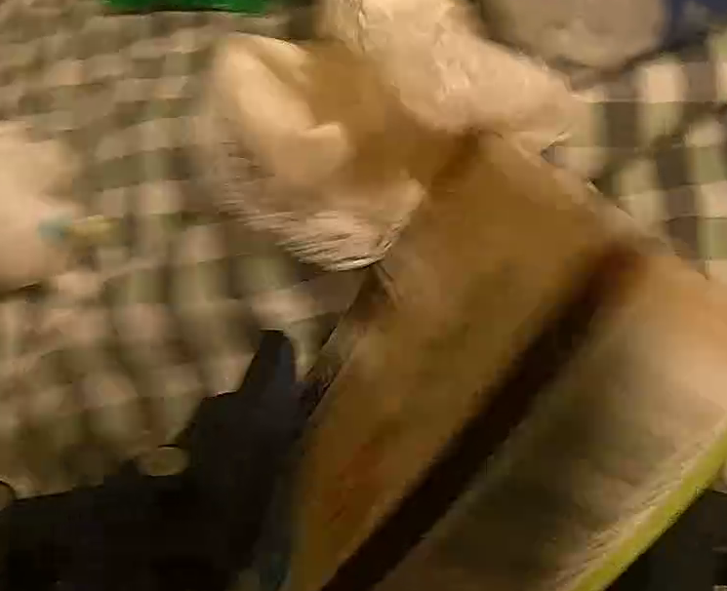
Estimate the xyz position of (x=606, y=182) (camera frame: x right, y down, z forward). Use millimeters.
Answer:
(52, -23, 120)

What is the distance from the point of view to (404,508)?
66 mm

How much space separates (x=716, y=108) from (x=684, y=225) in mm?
29

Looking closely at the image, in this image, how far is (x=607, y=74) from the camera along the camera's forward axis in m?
0.118

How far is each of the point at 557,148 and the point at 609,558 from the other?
3.54 inches

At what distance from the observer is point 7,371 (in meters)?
0.164

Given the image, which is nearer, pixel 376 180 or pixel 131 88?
pixel 376 180

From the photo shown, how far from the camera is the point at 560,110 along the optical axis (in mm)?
115

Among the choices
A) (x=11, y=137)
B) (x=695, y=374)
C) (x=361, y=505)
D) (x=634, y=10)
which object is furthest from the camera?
(x=11, y=137)

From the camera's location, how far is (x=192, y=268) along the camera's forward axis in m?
0.148

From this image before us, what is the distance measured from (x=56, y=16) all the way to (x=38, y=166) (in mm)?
74

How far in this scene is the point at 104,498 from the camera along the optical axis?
0.077m

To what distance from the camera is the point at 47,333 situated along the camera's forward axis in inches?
6.37

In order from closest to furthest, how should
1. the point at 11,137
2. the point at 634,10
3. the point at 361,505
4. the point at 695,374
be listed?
the point at 695,374 < the point at 361,505 < the point at 634,10 < the point at 11,137

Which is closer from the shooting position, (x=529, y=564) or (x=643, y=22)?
(x=529, y=564)

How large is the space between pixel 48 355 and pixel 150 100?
3.24 inches

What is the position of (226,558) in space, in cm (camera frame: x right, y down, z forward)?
(-1.7, 3.4, 7.0)

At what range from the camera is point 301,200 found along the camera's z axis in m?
0.123

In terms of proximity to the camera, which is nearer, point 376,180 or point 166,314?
point 376,180

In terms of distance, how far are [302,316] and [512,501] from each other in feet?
0.279

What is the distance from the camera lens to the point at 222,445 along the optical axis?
0.284 ft

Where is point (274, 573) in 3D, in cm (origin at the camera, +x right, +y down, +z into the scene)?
(-1.3, 4.1, 8.0)
